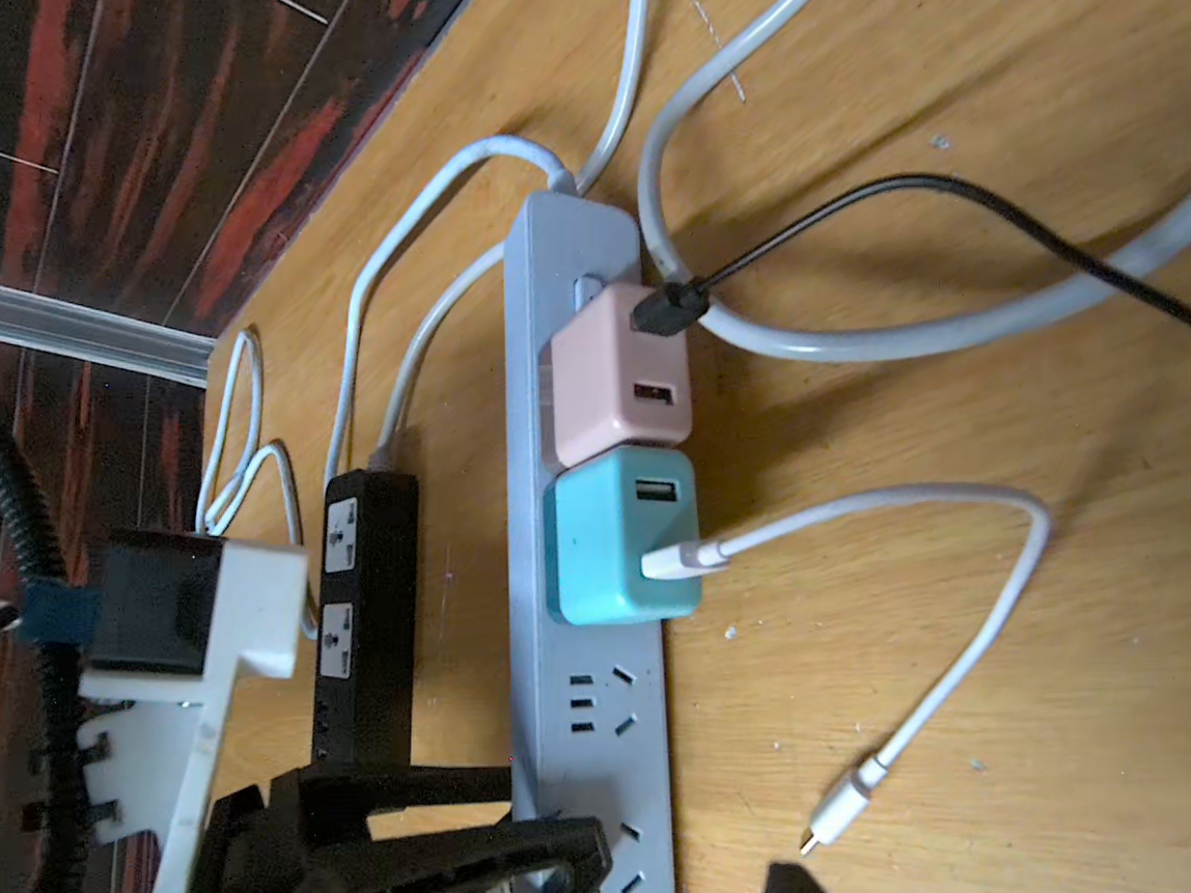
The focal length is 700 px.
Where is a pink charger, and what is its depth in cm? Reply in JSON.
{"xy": [617, 370], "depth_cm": 18.2}
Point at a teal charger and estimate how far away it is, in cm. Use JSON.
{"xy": [624, 500], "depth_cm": 17.8}
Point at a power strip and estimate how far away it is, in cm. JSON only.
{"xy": [589, 703], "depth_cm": 20.9}
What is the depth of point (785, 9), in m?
0.21
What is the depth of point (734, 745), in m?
0.20
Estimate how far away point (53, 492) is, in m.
0.69
